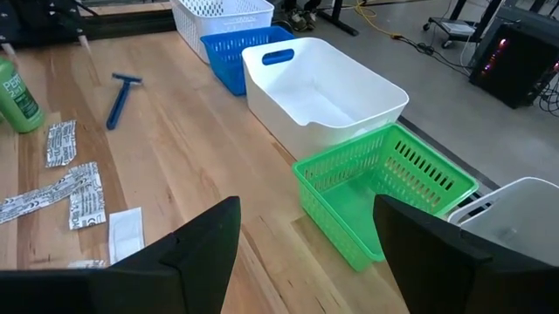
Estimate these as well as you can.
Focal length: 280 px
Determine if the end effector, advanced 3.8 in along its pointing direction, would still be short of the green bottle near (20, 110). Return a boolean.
true
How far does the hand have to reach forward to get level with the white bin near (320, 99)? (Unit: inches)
14.2 in
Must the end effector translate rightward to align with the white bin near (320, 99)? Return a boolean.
true
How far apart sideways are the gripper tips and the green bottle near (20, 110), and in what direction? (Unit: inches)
left by 12.6 in
